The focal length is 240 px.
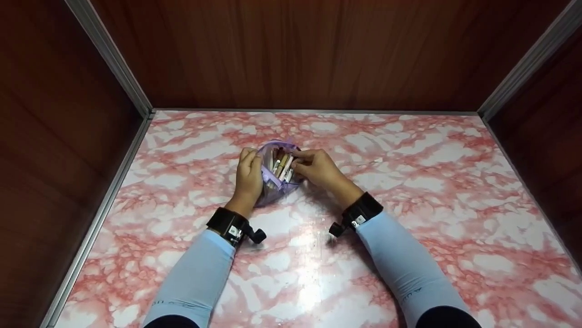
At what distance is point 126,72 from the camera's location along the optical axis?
2.387ft

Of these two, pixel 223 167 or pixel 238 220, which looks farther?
pixel 223 167

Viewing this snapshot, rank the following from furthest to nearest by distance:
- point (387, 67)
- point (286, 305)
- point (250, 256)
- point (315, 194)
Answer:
point (387, 67) → point (315, 194) → point (250, 256) → point (286, 305)

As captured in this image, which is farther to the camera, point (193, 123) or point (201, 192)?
point (193, 123)

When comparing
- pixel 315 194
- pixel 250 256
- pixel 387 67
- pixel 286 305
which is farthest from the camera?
pixel 387 67

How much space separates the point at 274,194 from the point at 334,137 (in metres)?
0.288

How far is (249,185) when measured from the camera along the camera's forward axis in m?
0.564

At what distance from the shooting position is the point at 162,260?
0.544m

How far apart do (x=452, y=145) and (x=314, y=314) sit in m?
0.635

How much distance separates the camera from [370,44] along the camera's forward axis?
67.5cm

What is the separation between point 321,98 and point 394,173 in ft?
1.132

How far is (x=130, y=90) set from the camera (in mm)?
762

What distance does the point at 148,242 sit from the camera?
0.565 m

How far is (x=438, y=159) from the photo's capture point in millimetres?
709

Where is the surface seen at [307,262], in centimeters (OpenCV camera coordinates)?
(4.8, 21.8, 54.0)

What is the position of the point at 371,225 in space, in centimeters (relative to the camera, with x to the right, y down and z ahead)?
(17.7, 12.3, 49.7)

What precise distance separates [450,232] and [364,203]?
0.252 metres

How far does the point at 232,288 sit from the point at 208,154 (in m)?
0.377

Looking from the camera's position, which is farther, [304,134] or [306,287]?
[304,134]

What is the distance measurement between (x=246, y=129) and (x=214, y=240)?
38.9cm

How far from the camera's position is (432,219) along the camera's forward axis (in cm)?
59.9

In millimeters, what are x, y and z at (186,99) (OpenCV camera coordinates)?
(-347, -230, 835)

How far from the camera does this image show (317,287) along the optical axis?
20.11 inches
